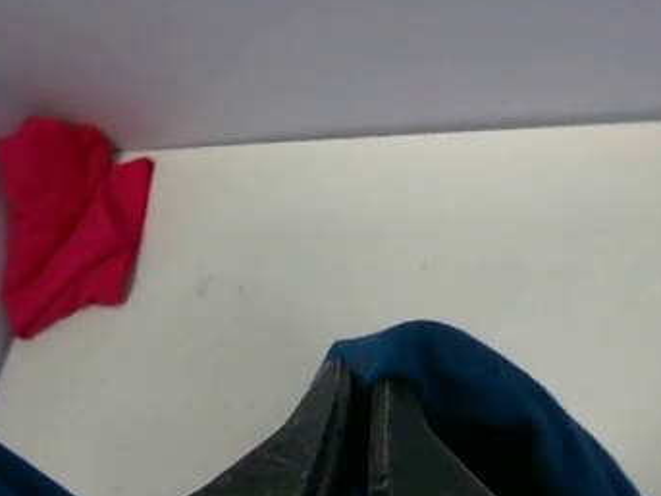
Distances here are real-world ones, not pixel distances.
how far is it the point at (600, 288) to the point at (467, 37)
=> 9.1 in
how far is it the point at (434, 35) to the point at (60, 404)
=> 21.2 in
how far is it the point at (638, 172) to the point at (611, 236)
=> 2.5 in
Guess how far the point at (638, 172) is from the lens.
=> About 24.9 in.
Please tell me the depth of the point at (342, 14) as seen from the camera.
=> Roughly 24.5 in from the viewpoint.
